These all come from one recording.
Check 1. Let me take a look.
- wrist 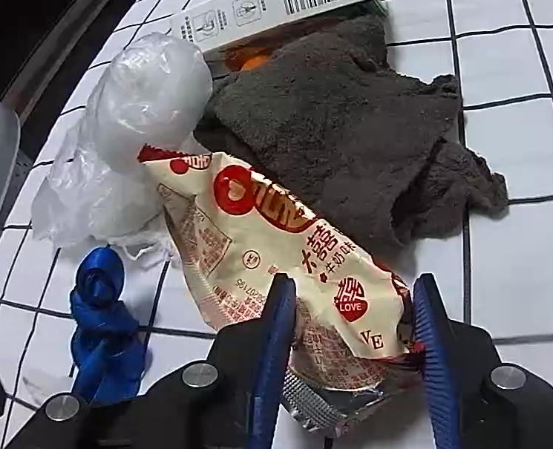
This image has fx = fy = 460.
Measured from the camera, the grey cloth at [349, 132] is 6.3 inches away.
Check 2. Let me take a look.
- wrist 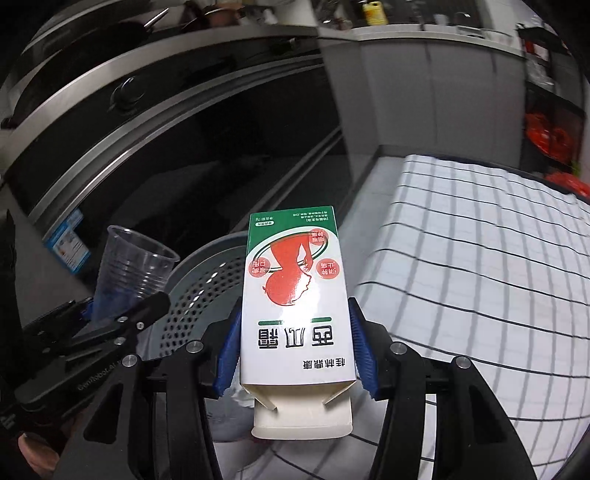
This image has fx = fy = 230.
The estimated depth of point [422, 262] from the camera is 8.8 inches.
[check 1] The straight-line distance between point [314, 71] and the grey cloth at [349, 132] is 1.1 inches.
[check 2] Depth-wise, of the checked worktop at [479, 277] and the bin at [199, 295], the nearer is the checked worktop.
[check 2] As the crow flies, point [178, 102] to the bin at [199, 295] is 12.9 inches.
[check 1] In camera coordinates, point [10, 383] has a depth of 7.5 inches.
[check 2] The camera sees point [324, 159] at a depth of 27.9 inches.
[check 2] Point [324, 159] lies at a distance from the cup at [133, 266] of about 27.5 inches.
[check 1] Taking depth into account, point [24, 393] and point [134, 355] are 3.0 inches apart.
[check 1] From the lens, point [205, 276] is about 5.6 inches away.
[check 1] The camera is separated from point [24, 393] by 7.2 inches.
